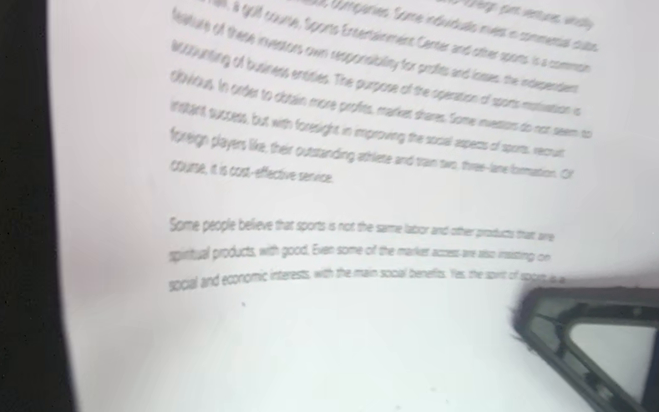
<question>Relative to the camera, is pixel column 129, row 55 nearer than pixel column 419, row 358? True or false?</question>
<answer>True.</answer>
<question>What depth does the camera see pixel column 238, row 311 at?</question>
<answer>Approx. 13.9 centimetres.</answer>
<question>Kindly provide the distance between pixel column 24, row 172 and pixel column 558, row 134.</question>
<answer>Approx. 17.2 centimetres.</answer>
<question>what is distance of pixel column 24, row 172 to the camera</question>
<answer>Approx. 10.2 centimetres.</answer>
